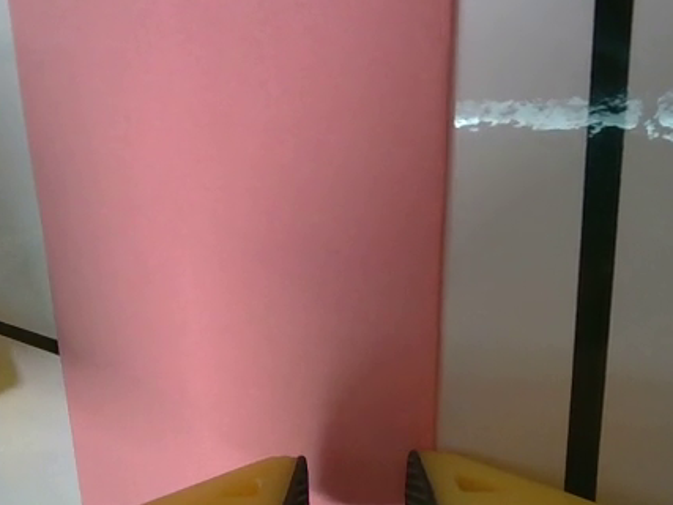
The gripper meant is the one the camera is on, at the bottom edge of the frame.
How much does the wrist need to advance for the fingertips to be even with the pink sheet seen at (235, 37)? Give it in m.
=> 0.031
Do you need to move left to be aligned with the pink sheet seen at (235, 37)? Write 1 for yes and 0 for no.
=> 1
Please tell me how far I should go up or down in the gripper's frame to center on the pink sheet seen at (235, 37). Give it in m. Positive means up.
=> 0.060
